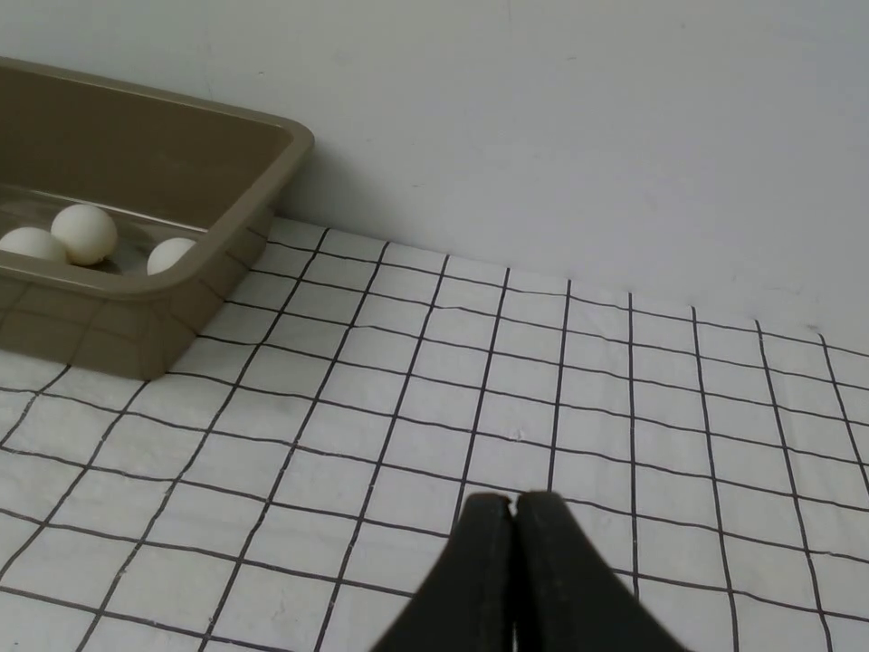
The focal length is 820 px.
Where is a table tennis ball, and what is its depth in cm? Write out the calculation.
Pixel: (84, 232)
Edges: (69, 206), (102, 258)
Apparent size = √((102 − 69)² + (258 − 206)²) = 62 px
Real size ≈ 3.9 cm
Depth = focal length × real size / apparent size = 820 × 3.9 / 62 = 51.6 cm
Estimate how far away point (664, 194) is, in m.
0.582
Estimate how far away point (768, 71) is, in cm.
52.1
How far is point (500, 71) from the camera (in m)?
0.551
